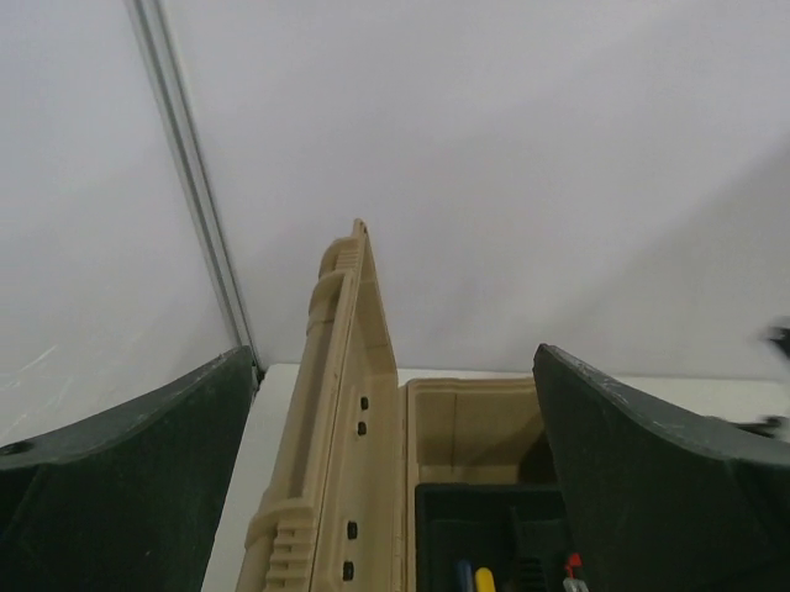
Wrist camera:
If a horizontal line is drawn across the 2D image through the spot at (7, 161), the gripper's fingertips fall below it.
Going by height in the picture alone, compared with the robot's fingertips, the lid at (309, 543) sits lower.
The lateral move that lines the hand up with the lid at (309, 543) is 0.040 metres to the left.
